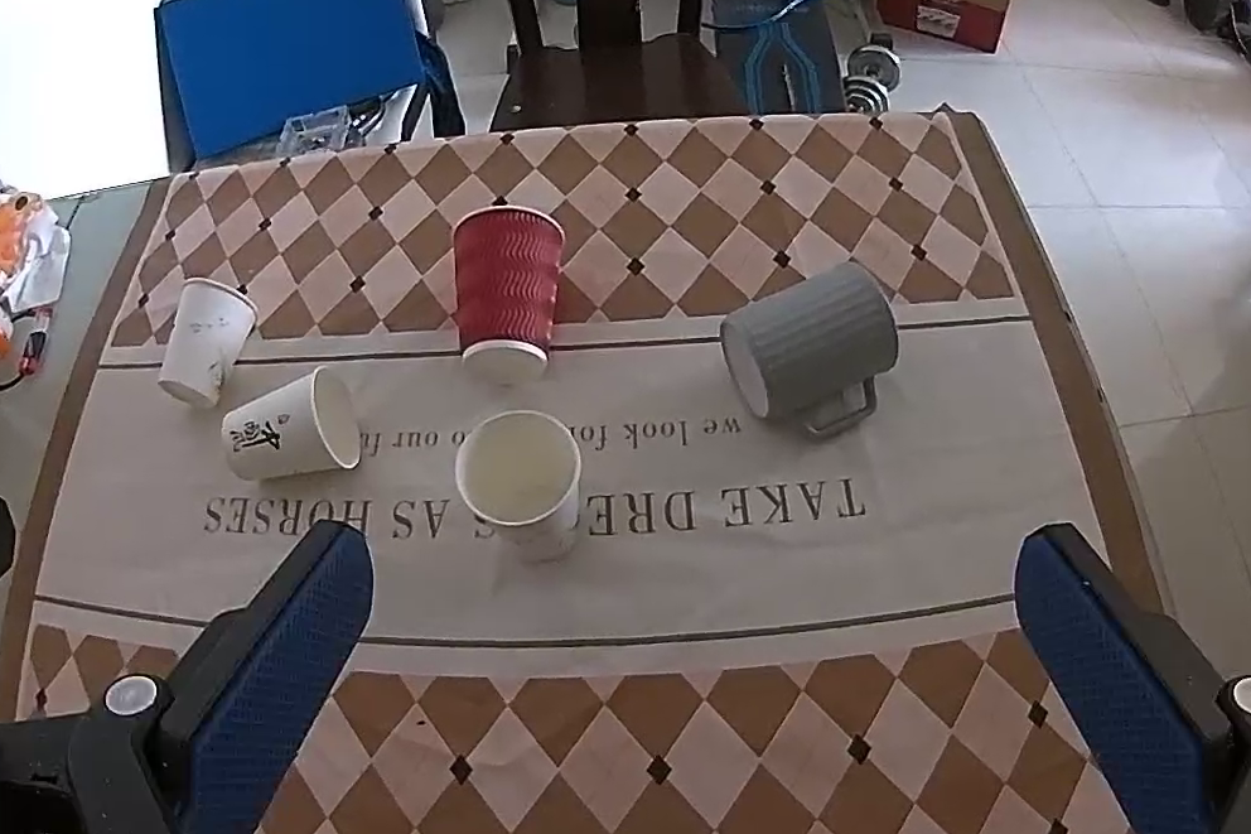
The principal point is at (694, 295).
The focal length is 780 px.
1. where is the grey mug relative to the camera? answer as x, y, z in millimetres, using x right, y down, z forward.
77, 30, 514
